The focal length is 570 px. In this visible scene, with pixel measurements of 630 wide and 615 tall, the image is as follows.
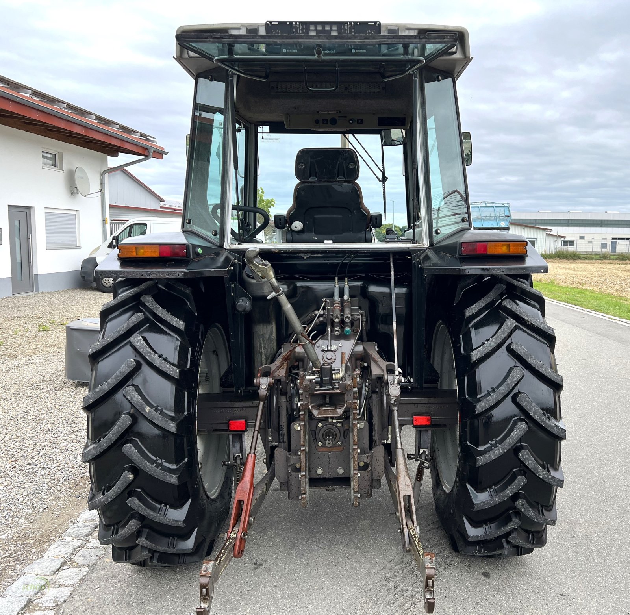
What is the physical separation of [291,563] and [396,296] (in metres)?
1.57

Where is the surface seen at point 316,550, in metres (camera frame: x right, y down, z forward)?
(0.01, 1.33, 3.10)

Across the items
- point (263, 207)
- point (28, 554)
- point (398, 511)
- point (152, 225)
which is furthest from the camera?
point (152, 225)

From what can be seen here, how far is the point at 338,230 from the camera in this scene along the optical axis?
13.2ft

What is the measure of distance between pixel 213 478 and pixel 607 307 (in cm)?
1395

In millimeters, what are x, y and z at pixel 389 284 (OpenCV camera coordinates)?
(450, -142, 3434)

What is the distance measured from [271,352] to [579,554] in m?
2.03

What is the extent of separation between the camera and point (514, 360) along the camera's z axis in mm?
2602

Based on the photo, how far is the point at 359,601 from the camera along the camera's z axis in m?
2.64

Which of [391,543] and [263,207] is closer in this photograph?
[391,543]

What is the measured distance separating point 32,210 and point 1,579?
573 inches

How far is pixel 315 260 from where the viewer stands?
11.2 ft

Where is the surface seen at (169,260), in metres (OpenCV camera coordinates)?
(-0.70, -0.23, 2.72)

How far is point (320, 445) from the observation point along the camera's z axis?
282 cm

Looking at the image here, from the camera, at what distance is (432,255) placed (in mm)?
2955

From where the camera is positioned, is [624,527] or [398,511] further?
[624,527]

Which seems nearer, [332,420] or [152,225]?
[332,420]

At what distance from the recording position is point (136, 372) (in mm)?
2570

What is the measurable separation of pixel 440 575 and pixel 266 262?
5.88 ft

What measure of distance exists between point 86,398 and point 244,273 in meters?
1.06

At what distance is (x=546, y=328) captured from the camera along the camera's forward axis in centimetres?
267

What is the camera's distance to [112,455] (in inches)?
98.6

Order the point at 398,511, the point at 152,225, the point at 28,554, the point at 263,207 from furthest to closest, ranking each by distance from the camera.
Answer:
the point at 152,225 → the point at 263,207 → the point at 28,554 → the point at 398,511
